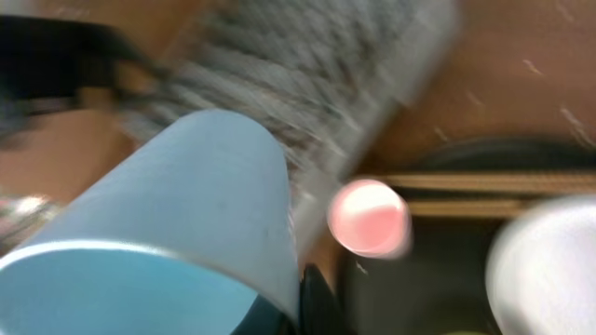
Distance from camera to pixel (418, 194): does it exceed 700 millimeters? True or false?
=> False.
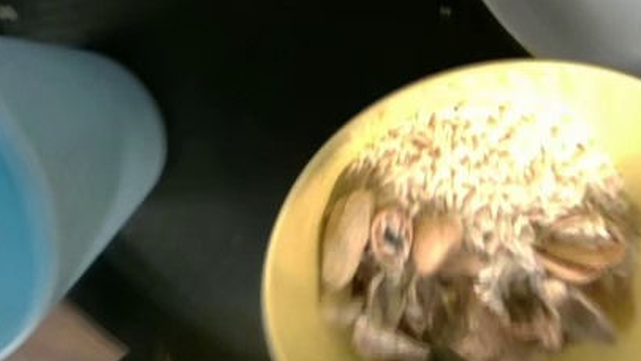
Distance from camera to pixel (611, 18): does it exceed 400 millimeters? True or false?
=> False.
